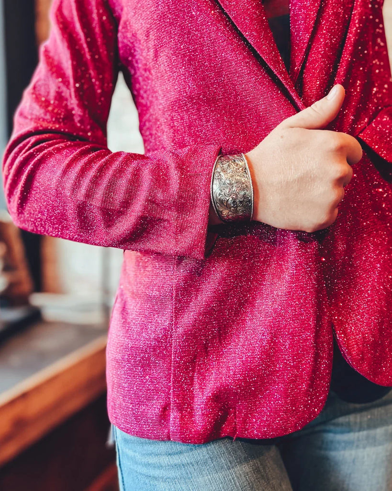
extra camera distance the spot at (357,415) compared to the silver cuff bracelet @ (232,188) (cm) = 13
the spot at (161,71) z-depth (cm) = 55
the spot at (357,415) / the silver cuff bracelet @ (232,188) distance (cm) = 31
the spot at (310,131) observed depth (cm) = 51
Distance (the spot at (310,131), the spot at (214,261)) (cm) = 14
